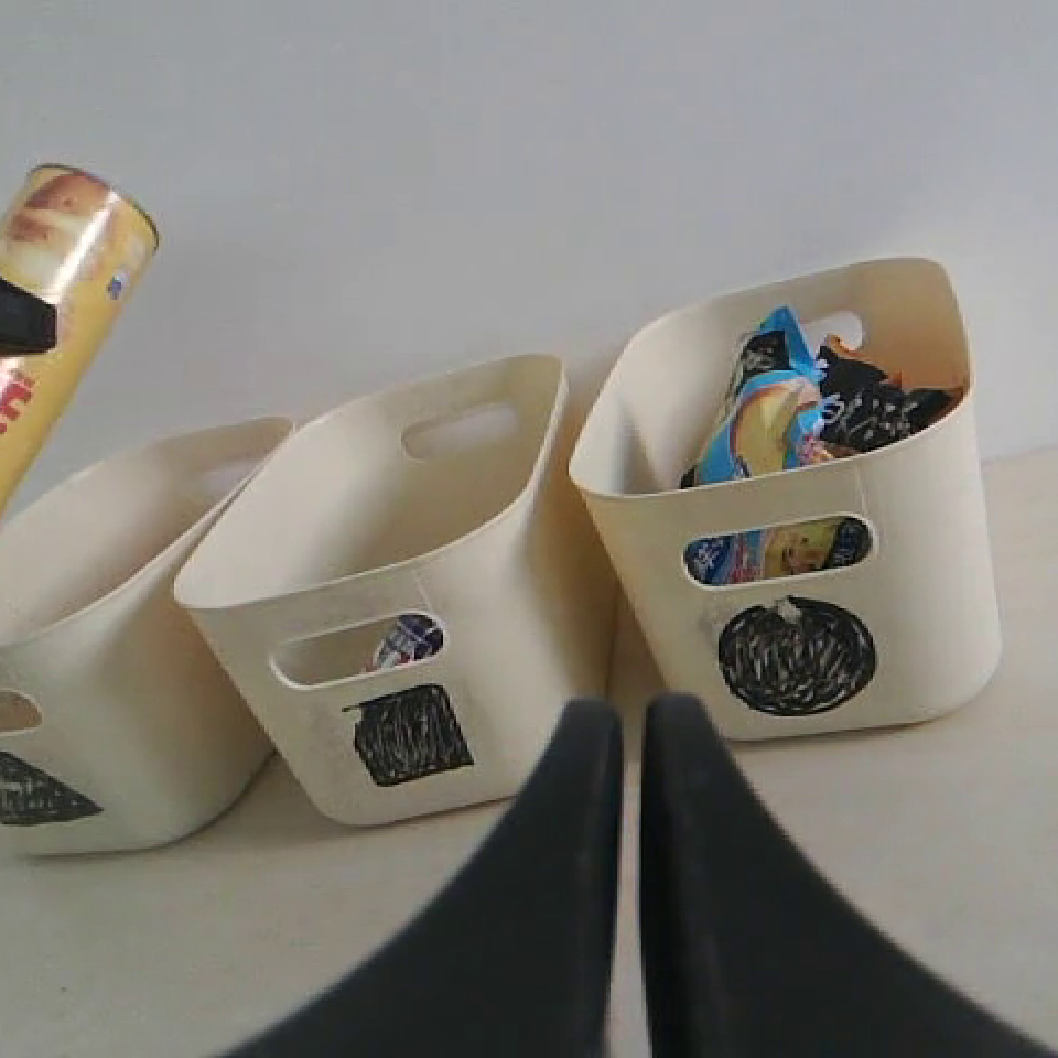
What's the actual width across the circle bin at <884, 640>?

approx. 0.158 meters

